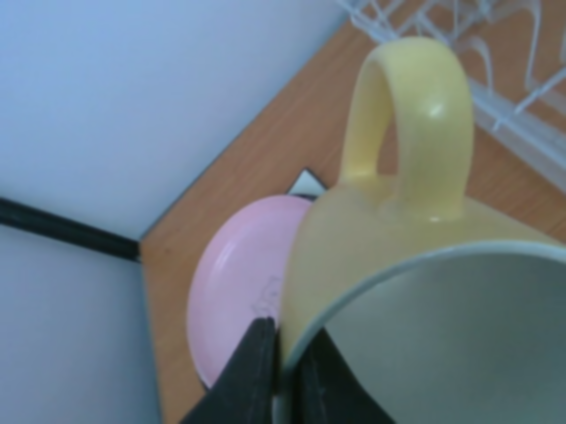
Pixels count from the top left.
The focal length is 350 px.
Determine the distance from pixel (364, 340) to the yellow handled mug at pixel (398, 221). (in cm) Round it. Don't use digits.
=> seven centimetres
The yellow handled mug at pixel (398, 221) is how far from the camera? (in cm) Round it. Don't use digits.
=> eight centimetres
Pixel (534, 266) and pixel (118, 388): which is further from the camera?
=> pixel (118, 388)
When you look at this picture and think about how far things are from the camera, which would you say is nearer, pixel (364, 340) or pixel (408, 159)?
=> pixel (408, 159)
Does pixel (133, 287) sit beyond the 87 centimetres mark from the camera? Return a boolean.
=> false
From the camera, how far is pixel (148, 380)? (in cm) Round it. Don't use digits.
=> fifty-two centimetres
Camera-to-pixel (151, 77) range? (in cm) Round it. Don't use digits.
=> forty-seven centimetres
